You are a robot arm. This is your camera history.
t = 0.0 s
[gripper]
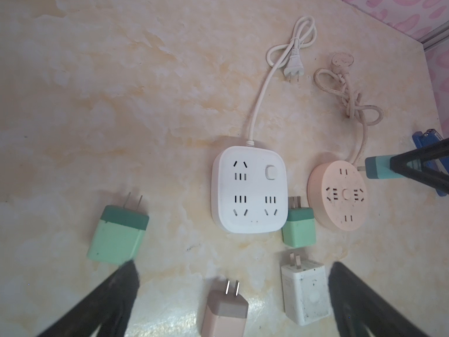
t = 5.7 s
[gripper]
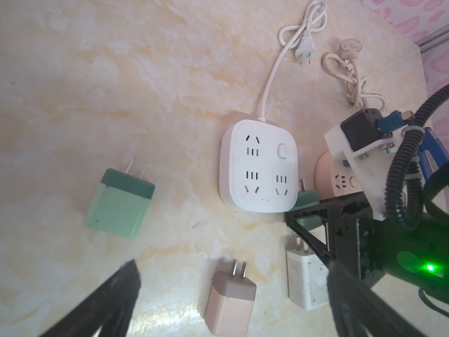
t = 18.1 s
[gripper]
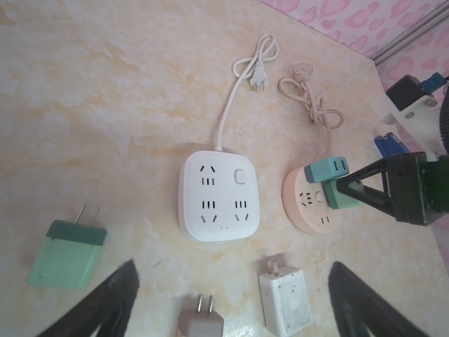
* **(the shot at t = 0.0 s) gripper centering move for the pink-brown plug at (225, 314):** Left 5 mm / down 138 mm
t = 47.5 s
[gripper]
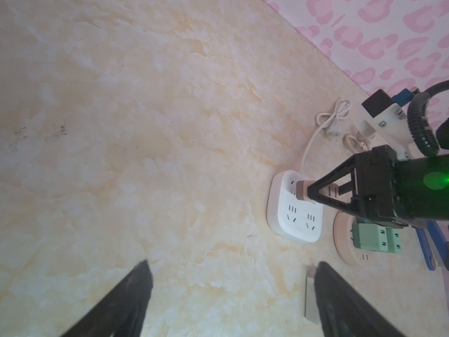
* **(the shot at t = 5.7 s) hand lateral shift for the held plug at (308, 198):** Right 103 mm
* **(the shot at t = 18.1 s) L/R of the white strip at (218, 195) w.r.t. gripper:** Left
